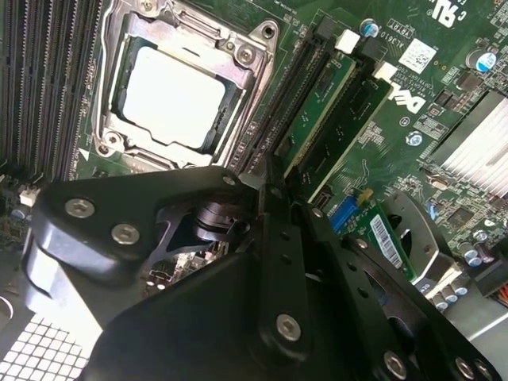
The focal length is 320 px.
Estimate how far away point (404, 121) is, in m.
0.161
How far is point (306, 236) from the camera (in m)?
0.115
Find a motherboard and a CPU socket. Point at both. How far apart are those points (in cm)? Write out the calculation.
Motherboard: at (376, 98), depth ≈ 12.8 cm
CPU socket: at (186, 78), depth ≈ 14.7 cm
Gap in the image plane ≈ 8.3 cm
Depth gap = 14.7 - 12.8 = 1.9 cm
Total distance = √(gap in the image plane² + depth gap²) = √(8.3² + 1.9²) = 8.5 cm
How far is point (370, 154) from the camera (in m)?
0.172
